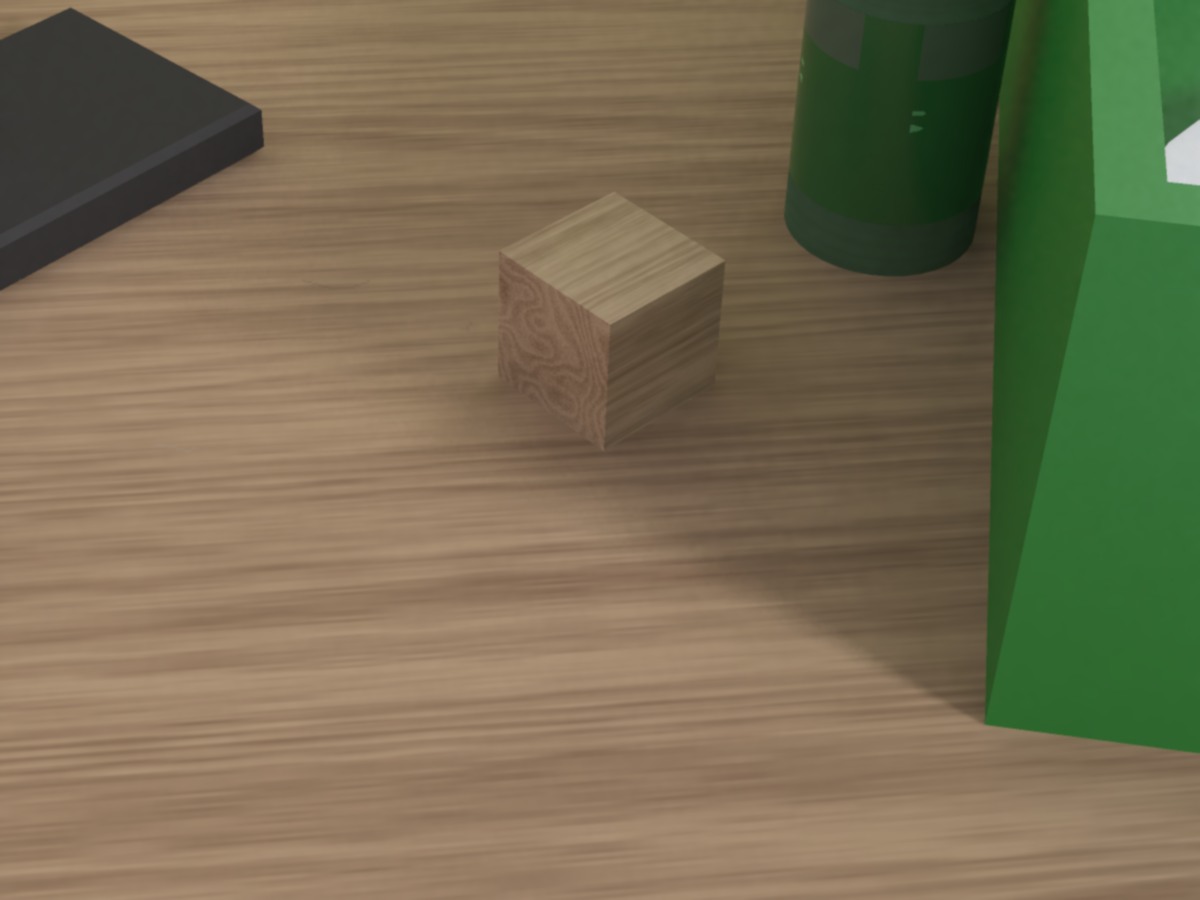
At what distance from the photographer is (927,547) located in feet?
1.551

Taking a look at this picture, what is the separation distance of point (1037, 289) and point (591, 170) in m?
0.170

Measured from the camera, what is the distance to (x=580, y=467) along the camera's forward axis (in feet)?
1.602

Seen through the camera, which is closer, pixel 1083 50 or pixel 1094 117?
pixel 1094 117

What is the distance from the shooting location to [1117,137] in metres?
0.374

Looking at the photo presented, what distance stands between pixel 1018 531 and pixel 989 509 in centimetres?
6.7

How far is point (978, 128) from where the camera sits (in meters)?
0.527

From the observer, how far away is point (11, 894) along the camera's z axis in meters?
0.396

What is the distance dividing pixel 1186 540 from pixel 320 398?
0.654 feet

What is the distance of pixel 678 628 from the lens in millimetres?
452

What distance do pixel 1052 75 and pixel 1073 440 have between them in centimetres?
10.7

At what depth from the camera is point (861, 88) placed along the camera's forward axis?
515 millimetres

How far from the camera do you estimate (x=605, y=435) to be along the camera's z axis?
490mm

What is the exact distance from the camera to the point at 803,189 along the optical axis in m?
0.545

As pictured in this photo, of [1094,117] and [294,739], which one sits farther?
[294,739]

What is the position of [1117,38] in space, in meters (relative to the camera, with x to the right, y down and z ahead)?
(0.092, -0.073, 0.399)

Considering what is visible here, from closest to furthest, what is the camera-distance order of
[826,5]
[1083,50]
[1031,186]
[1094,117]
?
[1094,117], [1083,50], [1031,186], [826,5]

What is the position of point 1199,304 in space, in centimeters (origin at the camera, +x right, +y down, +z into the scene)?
(9.8, -2.4, 36.5)

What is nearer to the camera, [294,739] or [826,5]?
[294,739]

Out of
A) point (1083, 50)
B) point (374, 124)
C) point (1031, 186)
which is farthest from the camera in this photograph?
point (374, 124)

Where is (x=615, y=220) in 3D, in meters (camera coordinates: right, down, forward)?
(0.003, -0.051, 0.499)

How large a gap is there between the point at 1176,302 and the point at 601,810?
14.0 cm

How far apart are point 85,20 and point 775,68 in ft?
0.613
